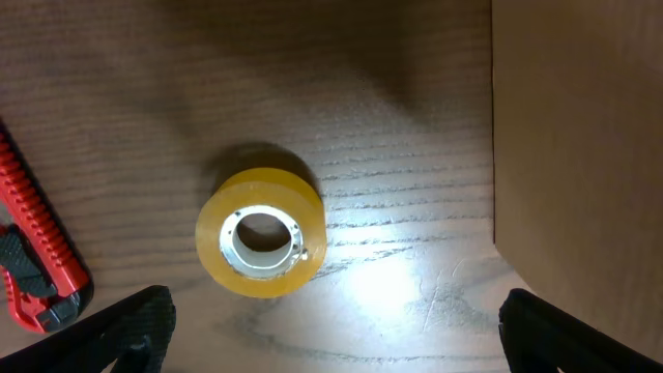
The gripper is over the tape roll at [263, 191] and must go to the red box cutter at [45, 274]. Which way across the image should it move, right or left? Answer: left
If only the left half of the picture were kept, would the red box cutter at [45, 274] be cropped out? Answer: no
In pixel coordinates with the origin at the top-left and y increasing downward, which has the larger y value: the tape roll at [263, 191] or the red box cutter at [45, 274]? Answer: the red box cutter
